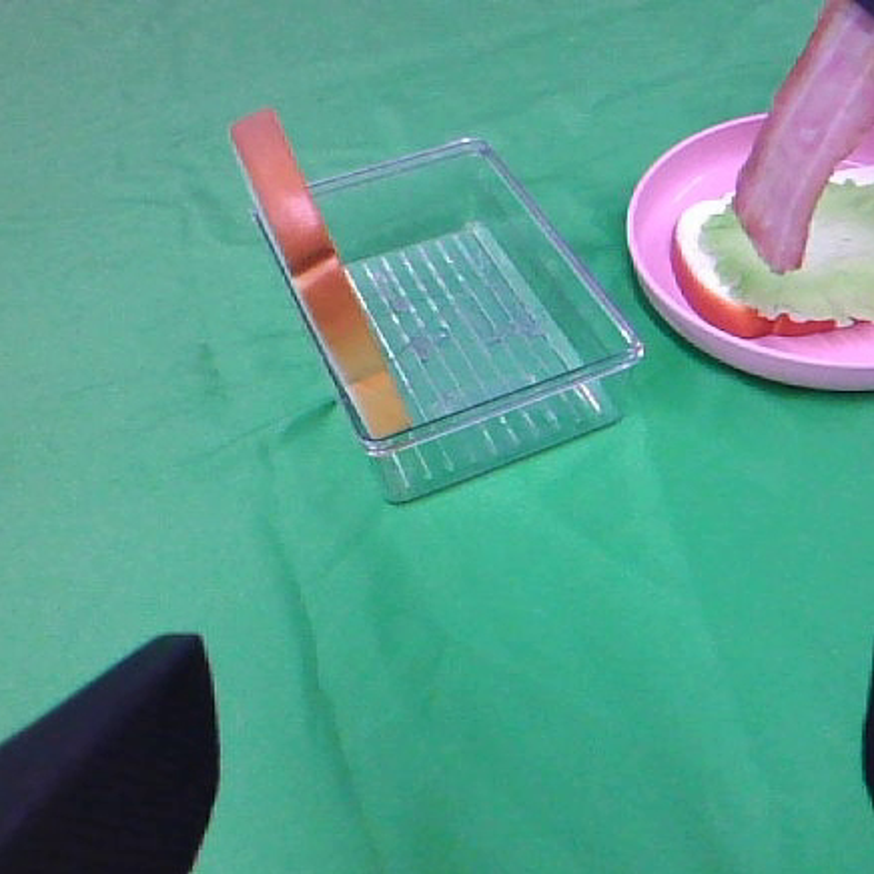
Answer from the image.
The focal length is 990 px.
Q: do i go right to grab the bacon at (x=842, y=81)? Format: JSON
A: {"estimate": true}
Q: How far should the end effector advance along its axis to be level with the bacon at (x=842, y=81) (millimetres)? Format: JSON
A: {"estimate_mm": 328}
